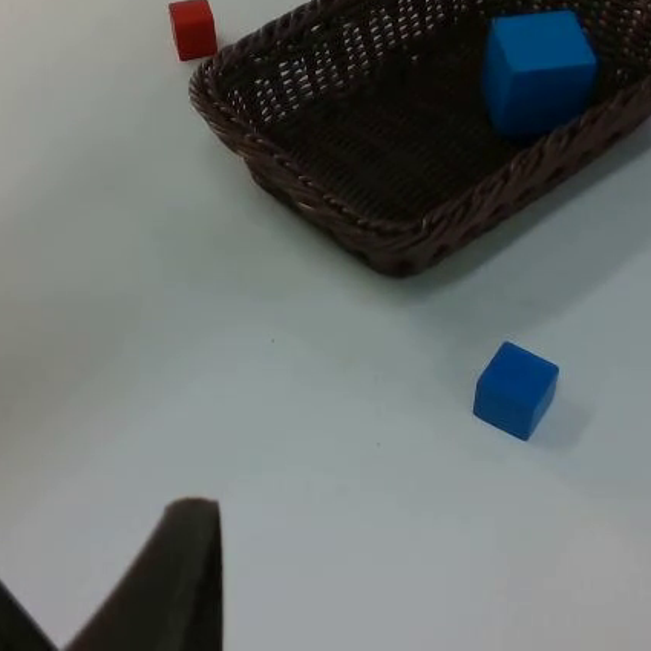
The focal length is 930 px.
Any idea how wide the small blue block at (515, 386) is?
My estimate is 3.3 cm.

Pick the farther one: the big blue block at (539, 65) or the small red cube.
The small red cube is further away.

I need to know which is nearer the camera, the basket or the small blue block at (515, 386).
The small blue block, by the look of it.

